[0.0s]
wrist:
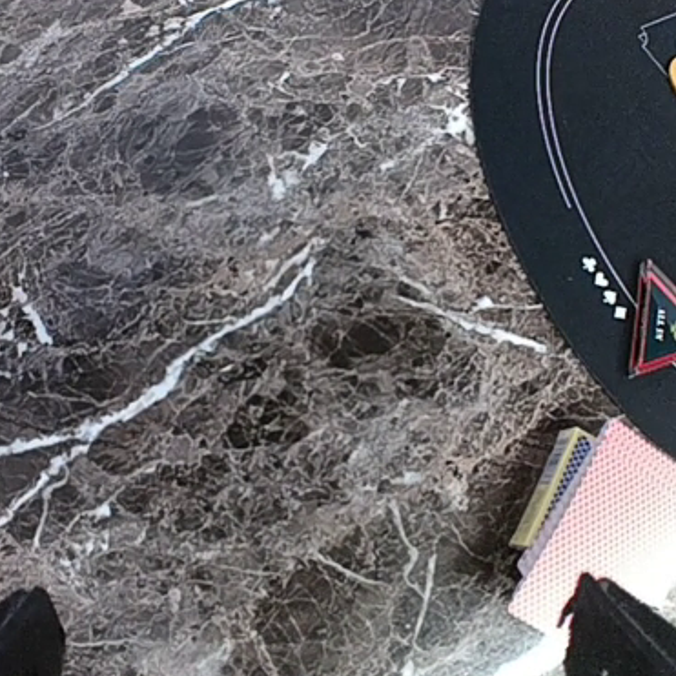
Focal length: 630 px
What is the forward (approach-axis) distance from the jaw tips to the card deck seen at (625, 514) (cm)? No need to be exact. 13
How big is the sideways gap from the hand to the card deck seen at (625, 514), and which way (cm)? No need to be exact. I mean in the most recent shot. 15 right
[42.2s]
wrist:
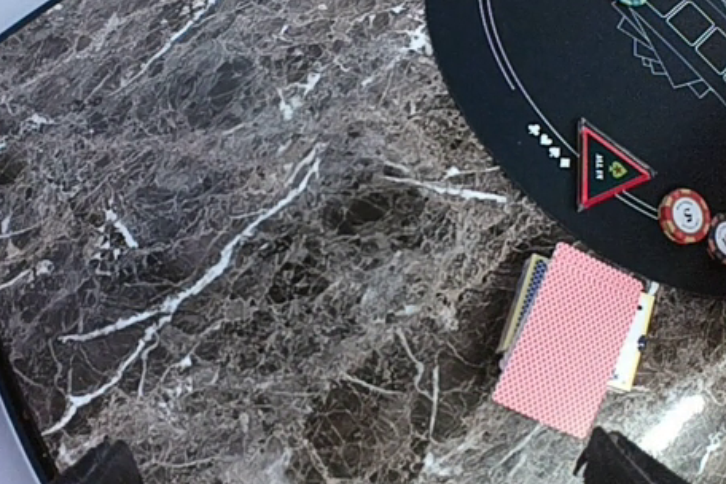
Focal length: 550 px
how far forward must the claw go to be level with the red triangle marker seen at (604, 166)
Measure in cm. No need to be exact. 28
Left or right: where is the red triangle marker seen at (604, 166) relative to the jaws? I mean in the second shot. right
